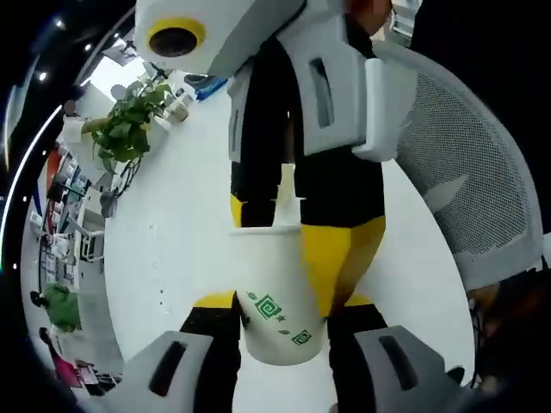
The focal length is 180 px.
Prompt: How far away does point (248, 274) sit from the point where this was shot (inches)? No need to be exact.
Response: about 3 inches

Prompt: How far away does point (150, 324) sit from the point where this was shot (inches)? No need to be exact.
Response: about 13 inches

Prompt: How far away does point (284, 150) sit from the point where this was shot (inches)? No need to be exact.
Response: about 5 inches

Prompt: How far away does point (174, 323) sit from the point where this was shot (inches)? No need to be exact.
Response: about 12 inches

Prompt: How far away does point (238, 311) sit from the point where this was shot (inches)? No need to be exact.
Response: about 4 inches

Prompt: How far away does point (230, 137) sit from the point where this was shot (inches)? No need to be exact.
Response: about 5 inches

